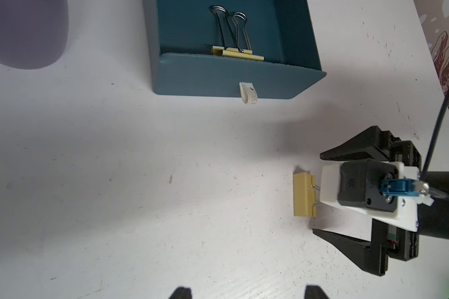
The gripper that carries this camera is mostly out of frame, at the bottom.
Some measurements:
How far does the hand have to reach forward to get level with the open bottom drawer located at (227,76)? around 17.8 cm
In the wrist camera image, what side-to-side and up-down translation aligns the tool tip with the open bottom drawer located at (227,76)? left 2.1 cm / up 6.1 cm
